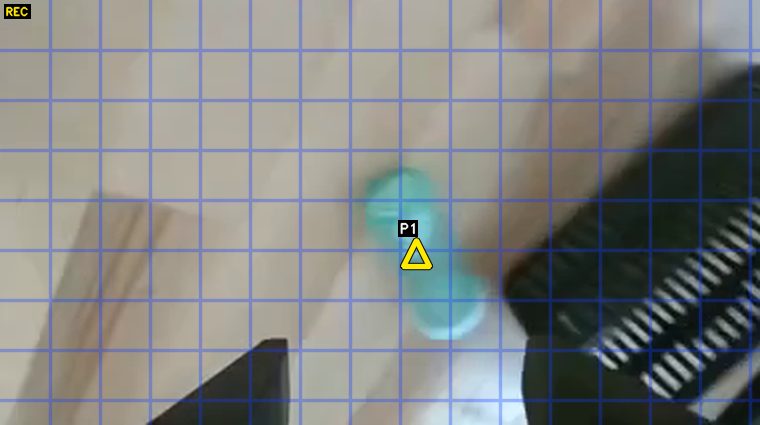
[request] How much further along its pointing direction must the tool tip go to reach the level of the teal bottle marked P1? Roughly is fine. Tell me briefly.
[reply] I'd say 0.11 meters.
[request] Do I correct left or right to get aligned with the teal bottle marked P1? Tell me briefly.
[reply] The answer is right.
